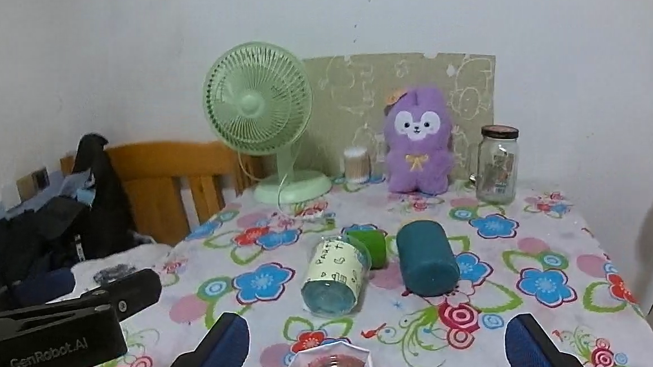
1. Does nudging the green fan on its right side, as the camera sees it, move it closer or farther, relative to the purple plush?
Farther.
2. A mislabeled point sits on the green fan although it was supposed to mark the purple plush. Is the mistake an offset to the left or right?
Left.
